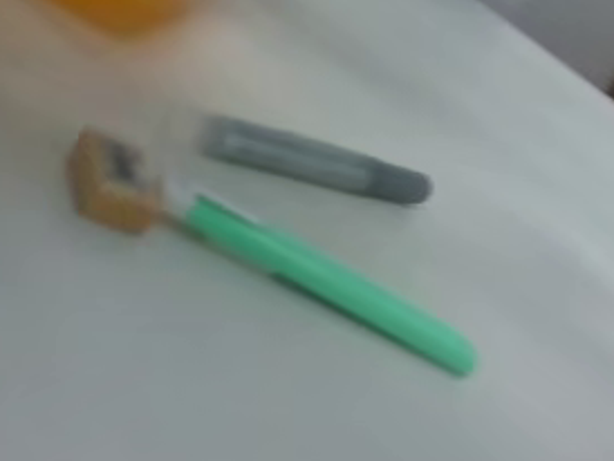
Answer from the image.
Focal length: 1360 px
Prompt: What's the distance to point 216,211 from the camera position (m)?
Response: It's roughly 0.425 metres from the lens.

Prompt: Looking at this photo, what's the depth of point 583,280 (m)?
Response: Roughly 0.603 metres from the viewpoint.

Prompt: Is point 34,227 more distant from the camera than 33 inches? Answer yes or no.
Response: No

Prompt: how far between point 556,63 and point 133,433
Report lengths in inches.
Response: 22.6 inches or so.

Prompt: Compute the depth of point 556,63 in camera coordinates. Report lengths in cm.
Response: 85.8 centimetres.

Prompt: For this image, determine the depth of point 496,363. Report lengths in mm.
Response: It's roughly 492 millimetres from the lens.

